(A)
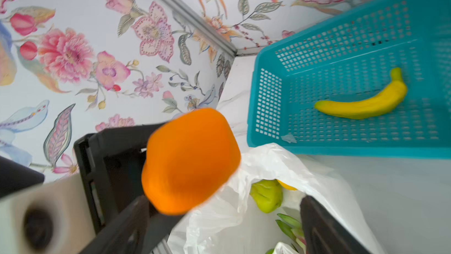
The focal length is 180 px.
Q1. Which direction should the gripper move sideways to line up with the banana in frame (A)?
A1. right

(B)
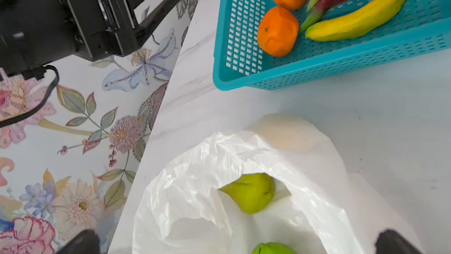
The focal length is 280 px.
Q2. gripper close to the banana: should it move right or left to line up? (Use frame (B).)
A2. right

